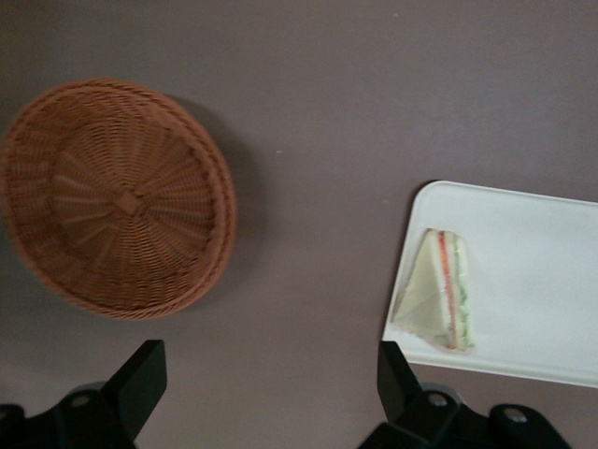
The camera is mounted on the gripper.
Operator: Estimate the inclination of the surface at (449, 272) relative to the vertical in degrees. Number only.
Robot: 41
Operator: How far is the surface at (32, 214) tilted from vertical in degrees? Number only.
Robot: 33
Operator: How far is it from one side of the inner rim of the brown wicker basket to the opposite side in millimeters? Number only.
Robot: 273
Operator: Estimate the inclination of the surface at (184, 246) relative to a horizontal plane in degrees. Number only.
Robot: 3
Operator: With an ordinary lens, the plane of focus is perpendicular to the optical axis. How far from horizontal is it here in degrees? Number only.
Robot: 16
